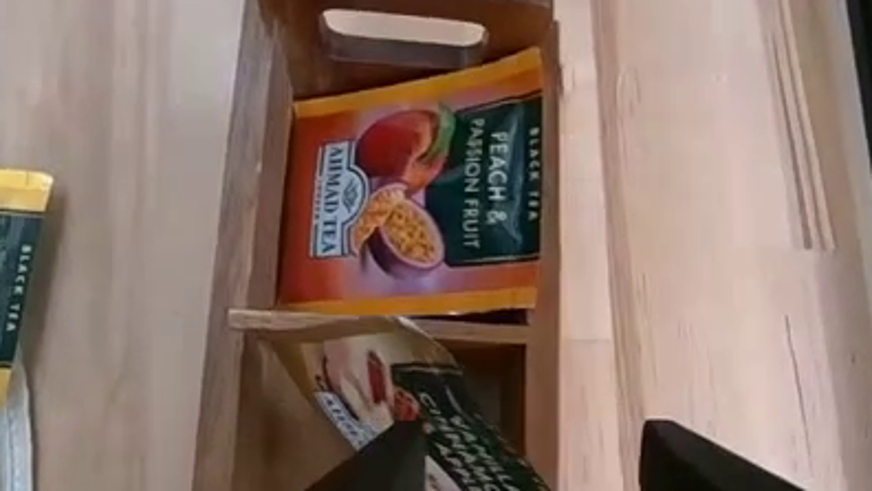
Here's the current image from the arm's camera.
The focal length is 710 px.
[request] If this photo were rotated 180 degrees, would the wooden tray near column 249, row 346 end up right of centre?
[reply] yes
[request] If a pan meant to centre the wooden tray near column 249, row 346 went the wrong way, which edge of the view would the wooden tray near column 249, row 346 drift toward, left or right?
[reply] left
